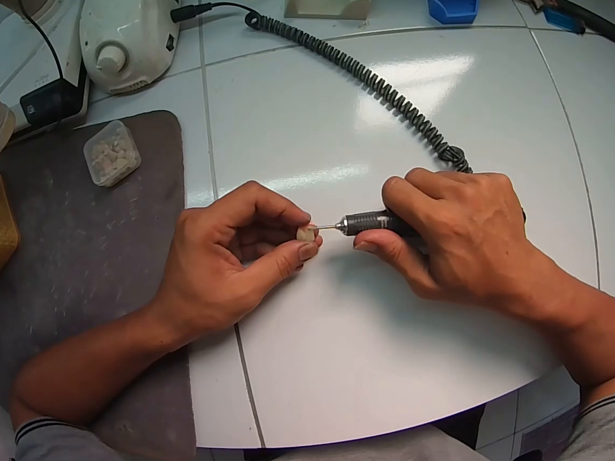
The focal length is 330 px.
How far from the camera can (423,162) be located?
28.7 centimetres

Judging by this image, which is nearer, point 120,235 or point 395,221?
point 395,221

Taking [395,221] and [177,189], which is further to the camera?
[177,189]

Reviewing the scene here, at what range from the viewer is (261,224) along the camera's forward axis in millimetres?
257

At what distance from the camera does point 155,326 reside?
0.743 ft

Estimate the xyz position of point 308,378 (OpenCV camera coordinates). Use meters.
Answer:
(0.002, 0.137, 0.282)

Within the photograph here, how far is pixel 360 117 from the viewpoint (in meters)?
0.291

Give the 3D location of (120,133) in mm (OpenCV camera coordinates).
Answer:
(-191, -95, 287)

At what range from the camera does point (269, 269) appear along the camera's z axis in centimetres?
23.7

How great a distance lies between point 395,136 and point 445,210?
11.0 cm

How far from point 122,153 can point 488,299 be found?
0.353 m

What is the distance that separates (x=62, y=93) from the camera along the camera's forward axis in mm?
246

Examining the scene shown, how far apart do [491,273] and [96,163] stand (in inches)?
14.54

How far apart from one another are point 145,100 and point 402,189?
0.273 m

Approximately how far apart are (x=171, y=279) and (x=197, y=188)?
0.334 feet

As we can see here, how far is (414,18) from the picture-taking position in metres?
0.295

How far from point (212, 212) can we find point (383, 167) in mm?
160

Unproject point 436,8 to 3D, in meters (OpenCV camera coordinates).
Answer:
(0.147, -0.235, 0.280)

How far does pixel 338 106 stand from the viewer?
292mm

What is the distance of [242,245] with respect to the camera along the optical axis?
26.6cm
